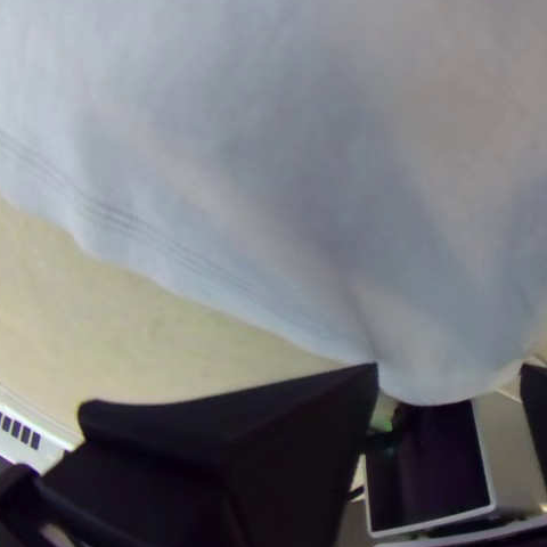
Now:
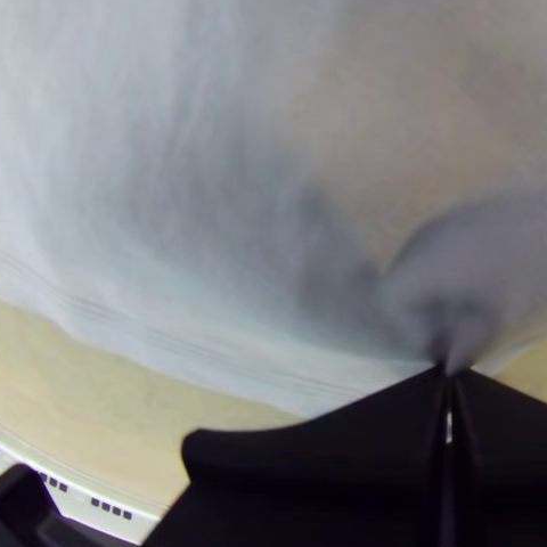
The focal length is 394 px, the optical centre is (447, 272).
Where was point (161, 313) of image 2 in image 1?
[195, 227]
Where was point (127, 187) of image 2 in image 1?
[197, 83]
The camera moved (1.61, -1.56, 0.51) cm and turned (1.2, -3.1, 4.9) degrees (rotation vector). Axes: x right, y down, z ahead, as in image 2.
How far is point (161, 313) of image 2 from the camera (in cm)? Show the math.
In image 1: (195, 227)
Lens distortion: too large to triangulate
Estimated depth ≈ 8.6 cm
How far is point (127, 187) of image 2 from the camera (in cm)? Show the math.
In image 1: (197, 83)
Lens distortion: too large to triangulate
Estimated depth ≈ 6.1 cm
